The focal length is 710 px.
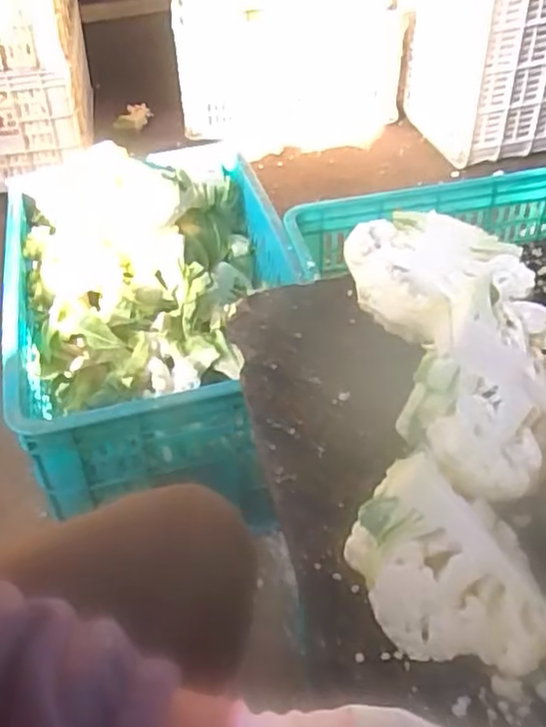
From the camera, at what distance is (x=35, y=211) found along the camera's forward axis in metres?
1.018

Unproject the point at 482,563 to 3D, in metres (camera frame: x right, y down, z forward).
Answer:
(0.117, 0.111, 0.421)

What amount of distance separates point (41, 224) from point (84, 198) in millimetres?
77

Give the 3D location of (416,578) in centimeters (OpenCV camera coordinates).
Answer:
(8.1, 12.2, 42.7)

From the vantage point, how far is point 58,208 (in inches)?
40.36

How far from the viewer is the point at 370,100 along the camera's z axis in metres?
1.707

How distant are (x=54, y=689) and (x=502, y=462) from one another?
0.947ft

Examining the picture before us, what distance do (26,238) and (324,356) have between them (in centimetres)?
53.6

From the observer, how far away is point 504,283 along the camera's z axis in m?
0.587

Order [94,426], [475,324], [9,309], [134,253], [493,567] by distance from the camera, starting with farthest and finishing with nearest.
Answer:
[134,253], [9,309], [94,426], [475,324], [493,567]

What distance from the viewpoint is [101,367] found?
90.3cm

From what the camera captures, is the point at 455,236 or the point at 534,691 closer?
the point at 534,691

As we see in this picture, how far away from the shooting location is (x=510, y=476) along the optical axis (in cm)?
45.3

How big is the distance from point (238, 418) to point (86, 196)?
1.573 ft

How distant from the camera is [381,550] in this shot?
1.420 feet

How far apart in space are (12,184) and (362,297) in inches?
26.62

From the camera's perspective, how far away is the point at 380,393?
594mm

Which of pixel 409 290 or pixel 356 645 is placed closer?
pixel 356 645

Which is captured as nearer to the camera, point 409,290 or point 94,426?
point 409,290

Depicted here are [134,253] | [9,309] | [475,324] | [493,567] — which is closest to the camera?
[493,567]

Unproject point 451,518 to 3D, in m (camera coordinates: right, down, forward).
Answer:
(0.099, 0.085, 0.418)

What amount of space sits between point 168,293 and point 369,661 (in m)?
0.593

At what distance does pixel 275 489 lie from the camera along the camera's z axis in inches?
21.17
